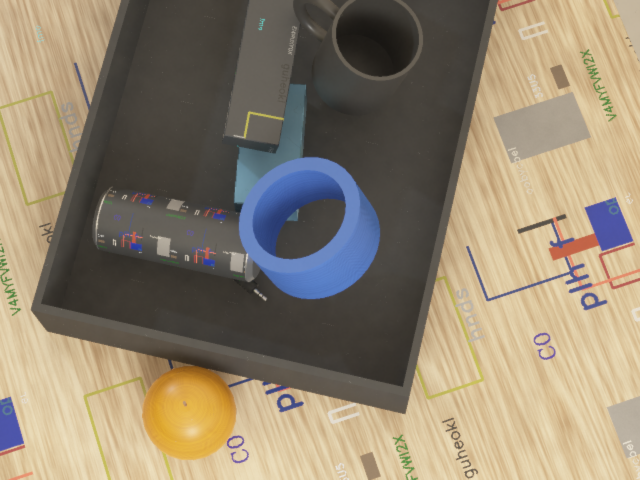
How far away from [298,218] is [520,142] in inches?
7.82

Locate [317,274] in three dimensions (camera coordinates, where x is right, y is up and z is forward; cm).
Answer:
(-0.2, -2.6, 121.1)

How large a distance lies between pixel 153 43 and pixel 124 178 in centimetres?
12.4

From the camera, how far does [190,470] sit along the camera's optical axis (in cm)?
128.9

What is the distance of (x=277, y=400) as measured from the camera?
1304 millimetres

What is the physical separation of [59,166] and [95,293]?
11.7cm

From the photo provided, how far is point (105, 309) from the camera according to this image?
1.32 m

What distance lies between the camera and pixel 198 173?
4.447ft

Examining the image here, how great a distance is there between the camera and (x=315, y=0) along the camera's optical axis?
49.02 inches

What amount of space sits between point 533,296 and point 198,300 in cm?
27.5

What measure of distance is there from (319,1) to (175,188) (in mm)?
214

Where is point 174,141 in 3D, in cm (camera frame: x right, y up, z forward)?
(-12.3, 8.3, 136.3)

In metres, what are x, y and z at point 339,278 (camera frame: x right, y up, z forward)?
(0.015, -0.029, 1.226)

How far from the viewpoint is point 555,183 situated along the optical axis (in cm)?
135.3

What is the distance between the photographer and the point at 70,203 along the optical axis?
1275 mm

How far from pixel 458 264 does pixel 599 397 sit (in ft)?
0.52

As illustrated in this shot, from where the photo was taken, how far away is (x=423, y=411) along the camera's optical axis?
130.0cm

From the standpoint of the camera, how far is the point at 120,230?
4.227ft

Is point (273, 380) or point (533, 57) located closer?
point (273, 380)
